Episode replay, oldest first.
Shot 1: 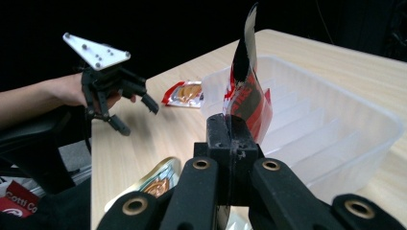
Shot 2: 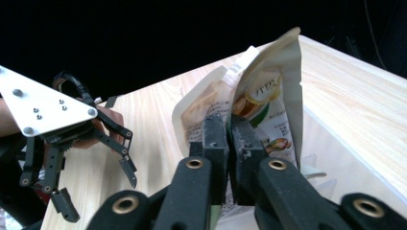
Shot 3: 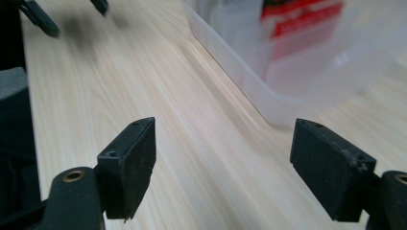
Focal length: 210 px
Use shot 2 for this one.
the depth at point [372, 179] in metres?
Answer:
0.156
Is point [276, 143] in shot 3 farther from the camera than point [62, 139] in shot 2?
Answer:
no
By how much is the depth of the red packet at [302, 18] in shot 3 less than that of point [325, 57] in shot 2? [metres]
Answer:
0.266
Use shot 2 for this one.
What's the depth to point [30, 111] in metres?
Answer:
0.184
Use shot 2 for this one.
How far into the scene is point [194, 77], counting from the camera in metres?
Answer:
0.499
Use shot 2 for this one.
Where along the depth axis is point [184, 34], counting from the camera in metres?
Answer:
0.912
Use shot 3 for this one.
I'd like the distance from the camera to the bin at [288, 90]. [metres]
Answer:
0.205
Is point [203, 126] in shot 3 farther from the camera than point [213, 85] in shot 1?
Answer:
no
